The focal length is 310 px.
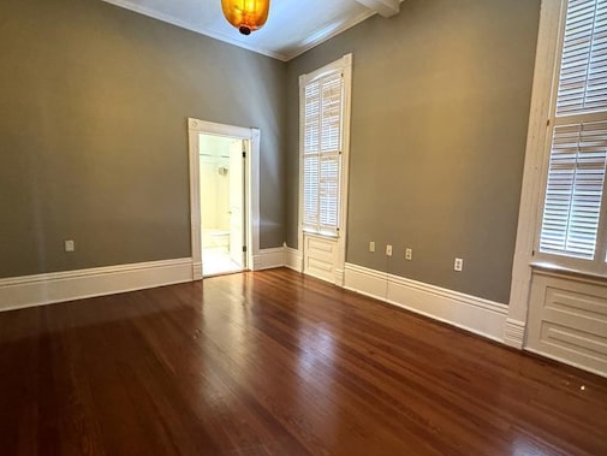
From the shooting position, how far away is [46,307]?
355 centimetres

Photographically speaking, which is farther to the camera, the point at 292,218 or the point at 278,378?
the point at 292,218

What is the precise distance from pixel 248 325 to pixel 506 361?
7.46 feet

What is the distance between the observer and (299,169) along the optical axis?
497 cm

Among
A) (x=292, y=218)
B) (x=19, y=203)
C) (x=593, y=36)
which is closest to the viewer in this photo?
(x=593, y=36)

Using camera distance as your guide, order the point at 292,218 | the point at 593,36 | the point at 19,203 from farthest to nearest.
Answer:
the point at 292,218 > the point at 19,203 > the point at 593,36

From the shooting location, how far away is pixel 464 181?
9.32ft

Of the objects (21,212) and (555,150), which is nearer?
(555,150)

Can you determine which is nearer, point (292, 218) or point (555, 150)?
point (555, 150)

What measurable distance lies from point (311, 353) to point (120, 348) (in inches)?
61.8

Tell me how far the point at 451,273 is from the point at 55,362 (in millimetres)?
3421

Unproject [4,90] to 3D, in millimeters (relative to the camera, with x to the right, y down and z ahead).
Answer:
(-2936, -1352, 3320)

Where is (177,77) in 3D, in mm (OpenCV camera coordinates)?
(-1613, -1951, 4191)

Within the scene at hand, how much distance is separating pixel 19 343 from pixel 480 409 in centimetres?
357

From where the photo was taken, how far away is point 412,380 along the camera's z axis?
212cm

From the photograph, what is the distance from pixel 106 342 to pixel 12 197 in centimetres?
194

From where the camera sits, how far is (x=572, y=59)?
2174mm

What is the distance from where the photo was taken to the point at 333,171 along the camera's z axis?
14.1 ft

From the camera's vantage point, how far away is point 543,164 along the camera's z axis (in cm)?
234

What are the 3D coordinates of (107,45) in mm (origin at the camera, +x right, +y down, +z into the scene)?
(-2221, -2094, 3765)

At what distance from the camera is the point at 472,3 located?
2707 millimetres

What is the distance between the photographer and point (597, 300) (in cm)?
213

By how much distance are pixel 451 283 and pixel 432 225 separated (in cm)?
62
